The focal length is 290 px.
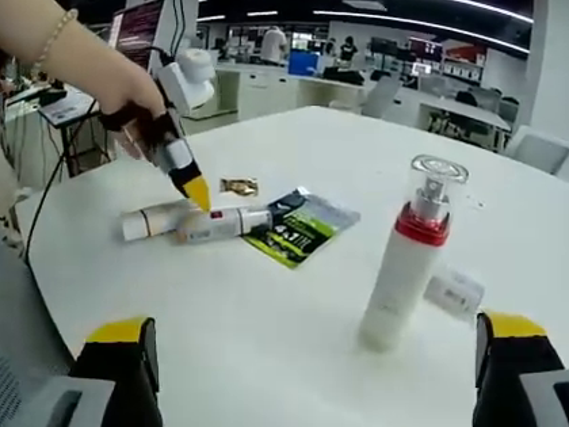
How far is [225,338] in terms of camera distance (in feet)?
0.779

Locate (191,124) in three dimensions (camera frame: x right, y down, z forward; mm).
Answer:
(-1260, -1166, 3558)

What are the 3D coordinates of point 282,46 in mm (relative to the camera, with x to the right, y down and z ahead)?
(-91, -2691, 4093)

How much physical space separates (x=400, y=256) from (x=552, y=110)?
9.358 feet

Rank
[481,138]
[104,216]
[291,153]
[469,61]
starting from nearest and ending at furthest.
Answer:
1. [104,216]
2. [291,153]
3. [481,138]
4. [469,61]

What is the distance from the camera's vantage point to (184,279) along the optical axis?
29.7cm

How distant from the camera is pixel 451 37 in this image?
4492mm

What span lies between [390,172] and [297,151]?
22.4 cm

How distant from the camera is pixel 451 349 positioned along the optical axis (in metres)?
0.220

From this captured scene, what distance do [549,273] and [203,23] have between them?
6.422m

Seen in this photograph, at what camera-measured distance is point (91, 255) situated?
0.309 metres

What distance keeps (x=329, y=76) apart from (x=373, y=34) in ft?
12.436

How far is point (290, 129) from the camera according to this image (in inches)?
32.67

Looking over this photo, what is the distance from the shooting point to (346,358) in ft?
0.730

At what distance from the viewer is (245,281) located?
0.992ft

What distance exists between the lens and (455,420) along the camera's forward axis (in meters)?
0.155

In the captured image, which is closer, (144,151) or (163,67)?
(163,67)

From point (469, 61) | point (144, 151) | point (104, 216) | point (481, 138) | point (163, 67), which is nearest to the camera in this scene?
point (163, 67)

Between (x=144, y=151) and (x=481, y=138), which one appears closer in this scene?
(x=144, y=151)

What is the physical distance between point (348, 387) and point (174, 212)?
11.36 inches

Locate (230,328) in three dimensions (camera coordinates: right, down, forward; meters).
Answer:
(-0.051, 0.106, 0.247)

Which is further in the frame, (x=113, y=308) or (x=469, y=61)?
(x=469, y=61)

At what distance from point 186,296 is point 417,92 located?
3.138 metres
